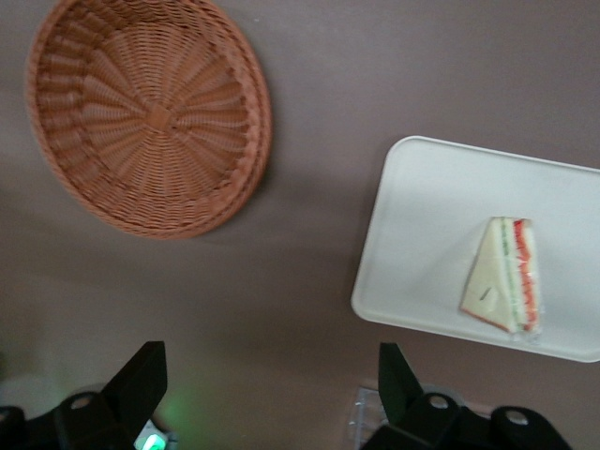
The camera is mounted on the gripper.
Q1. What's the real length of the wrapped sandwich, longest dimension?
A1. 14 cm

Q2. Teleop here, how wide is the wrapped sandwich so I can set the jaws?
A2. 8 cm

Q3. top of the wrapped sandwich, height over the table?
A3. 9 cm

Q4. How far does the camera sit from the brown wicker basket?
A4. 45 cm

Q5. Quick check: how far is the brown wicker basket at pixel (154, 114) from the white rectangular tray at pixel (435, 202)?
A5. 37 cm

